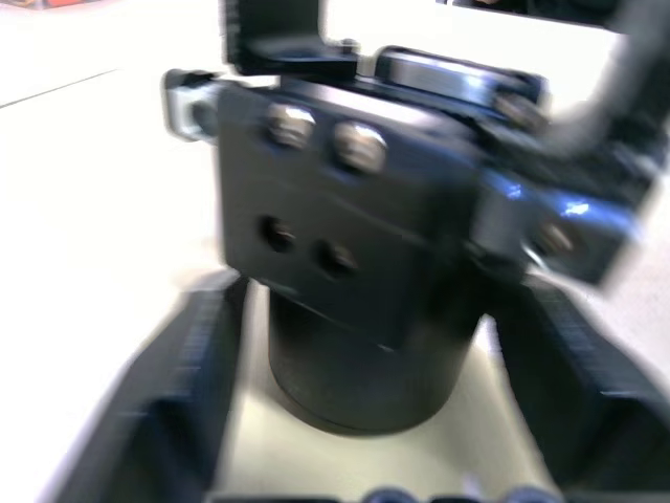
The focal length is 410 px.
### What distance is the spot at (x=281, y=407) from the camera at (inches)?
About 3.7 in

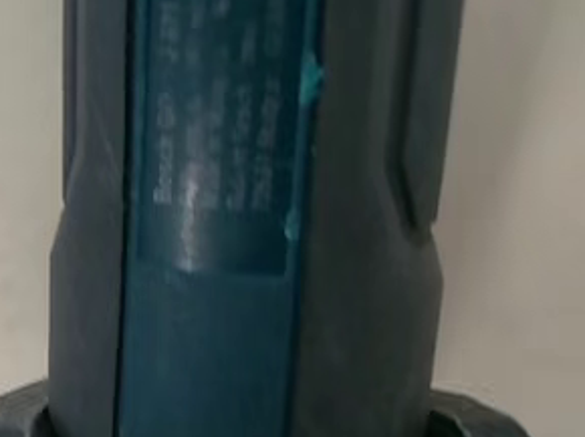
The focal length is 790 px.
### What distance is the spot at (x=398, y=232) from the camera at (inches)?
About 2.7 in

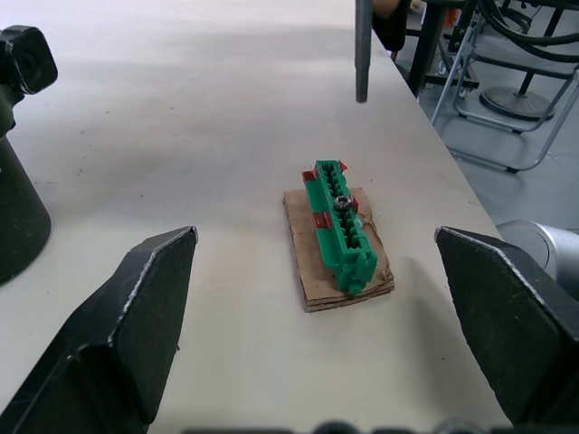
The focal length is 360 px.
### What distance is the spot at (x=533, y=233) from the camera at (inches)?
About 11.3 in

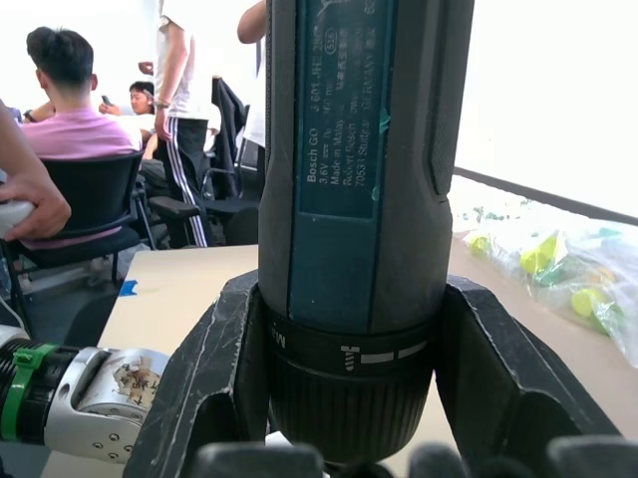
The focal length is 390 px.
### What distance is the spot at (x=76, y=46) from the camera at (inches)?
About 49.0 in

